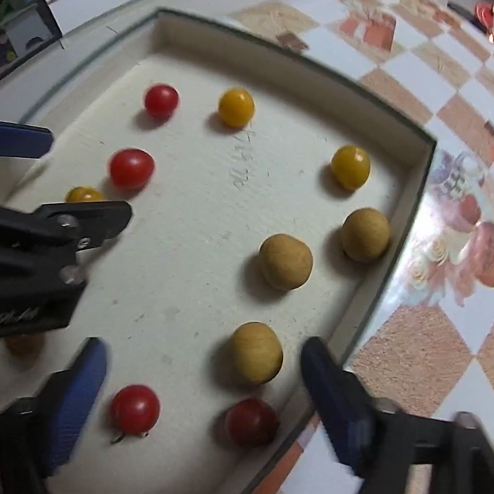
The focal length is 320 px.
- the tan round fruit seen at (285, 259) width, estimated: 2.4 cm.
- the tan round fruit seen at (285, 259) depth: 13.1 cm.
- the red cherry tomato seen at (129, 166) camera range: 15.1 cm.
